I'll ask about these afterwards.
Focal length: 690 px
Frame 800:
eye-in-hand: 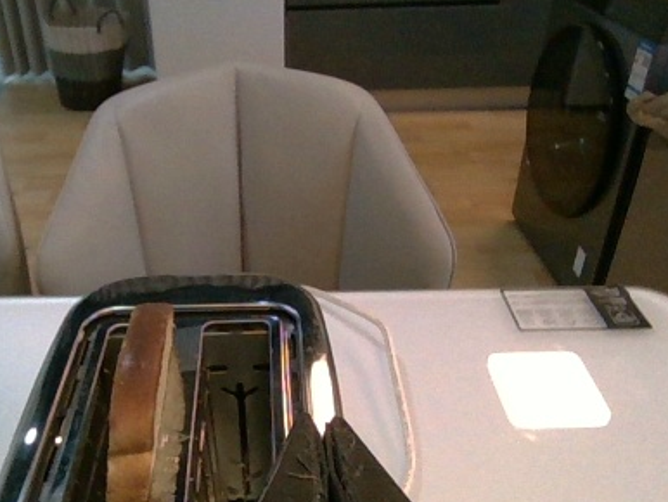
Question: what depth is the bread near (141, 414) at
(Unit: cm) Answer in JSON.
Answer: {"value_cm": 27.7}

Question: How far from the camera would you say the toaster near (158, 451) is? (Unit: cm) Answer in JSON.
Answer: {"value_cm": 28.0}

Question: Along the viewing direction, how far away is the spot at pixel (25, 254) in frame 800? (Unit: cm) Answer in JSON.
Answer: {"value_cm": 83.5}

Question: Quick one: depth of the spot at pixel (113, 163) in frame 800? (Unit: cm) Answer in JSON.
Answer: {"value_cm": 83.4}

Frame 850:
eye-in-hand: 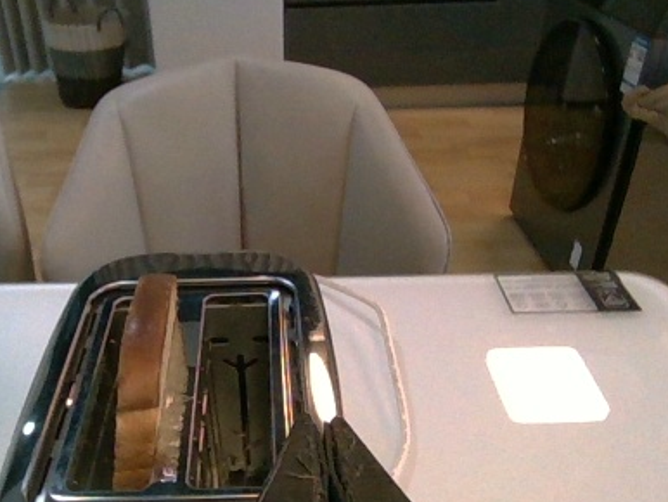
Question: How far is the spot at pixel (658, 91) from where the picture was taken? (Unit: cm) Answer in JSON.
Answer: {"value_cm": 161.7}

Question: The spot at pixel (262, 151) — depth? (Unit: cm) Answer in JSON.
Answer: {"value_cm": 92.1}

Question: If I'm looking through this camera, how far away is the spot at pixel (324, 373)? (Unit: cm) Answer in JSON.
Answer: {"value_cm": 34.8}

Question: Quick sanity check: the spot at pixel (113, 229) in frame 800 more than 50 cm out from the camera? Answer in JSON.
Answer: {"value": true}

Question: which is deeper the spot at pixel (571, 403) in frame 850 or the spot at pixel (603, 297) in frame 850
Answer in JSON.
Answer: {"value": "spot at pixel (603, 297) in frame 850"}

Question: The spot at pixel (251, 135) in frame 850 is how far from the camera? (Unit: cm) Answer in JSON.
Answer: {"value_cm": 92.1}

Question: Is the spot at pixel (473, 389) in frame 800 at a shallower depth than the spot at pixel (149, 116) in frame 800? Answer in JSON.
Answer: {"value": true}

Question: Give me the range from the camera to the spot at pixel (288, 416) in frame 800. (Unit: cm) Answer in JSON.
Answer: {"value_cm": 32.1}

